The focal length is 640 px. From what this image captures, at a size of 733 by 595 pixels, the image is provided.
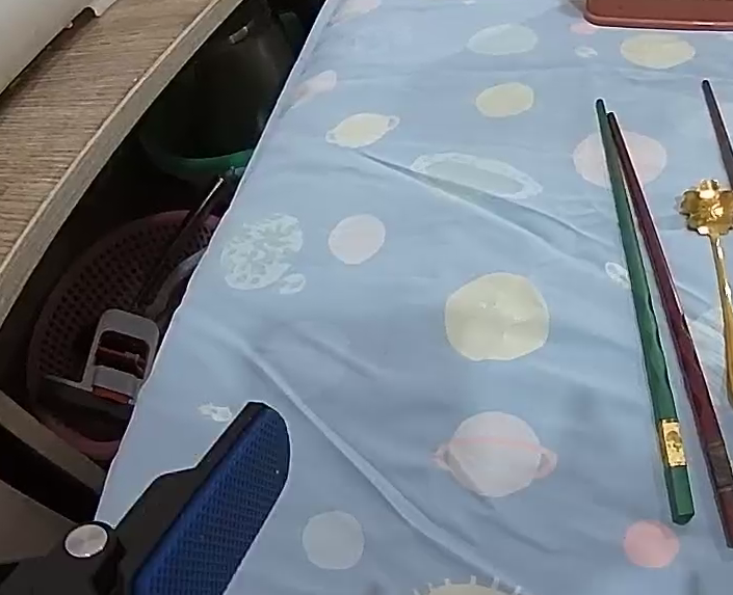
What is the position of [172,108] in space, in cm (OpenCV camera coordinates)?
(-23.6, -20.8, 70.3)

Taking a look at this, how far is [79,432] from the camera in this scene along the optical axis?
0.575 metres

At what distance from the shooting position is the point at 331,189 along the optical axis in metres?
0.357

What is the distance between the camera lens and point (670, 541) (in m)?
0.195

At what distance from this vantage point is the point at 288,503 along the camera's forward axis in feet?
0.828

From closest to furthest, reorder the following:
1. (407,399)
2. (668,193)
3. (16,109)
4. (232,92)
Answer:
(407,399) < (668,193) < (16,109) < (232,92)

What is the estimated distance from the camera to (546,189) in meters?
0.310

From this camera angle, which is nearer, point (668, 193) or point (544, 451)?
point (544, 451)

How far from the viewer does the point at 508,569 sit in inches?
8.27

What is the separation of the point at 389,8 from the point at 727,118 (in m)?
0.286

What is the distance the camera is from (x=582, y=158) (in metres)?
0.315

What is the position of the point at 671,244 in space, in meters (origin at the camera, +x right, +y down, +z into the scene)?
(0.138, -0.023, 0.267)

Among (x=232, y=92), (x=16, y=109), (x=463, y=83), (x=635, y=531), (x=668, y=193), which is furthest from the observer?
(x=232, y=92)

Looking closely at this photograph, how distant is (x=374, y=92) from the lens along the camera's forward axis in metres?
0.405

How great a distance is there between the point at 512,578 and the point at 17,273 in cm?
28.0

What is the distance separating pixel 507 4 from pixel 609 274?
26.6 centimetres

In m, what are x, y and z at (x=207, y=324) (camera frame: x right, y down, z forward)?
(-0.083, 0.015, 0.326)

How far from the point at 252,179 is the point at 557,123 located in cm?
19.0

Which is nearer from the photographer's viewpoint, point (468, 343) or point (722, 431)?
point (722, 431)

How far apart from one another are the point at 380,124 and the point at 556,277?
16.2 centimetres

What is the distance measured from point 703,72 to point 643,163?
94 millimetres

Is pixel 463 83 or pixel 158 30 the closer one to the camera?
pixel 463 83

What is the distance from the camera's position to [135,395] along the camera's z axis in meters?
0.585
